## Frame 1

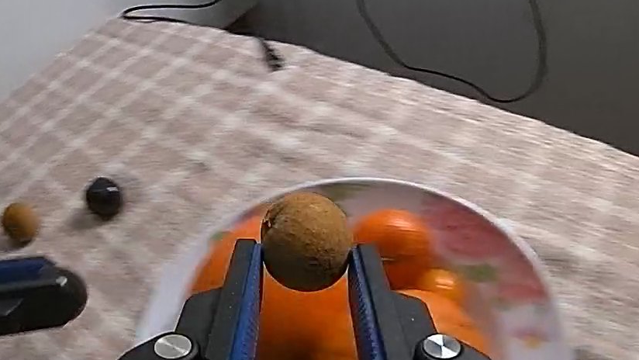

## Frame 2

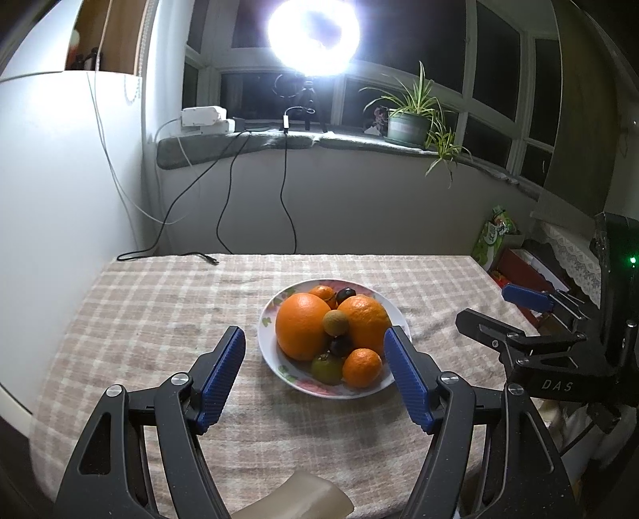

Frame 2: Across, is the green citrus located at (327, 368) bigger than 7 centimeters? no
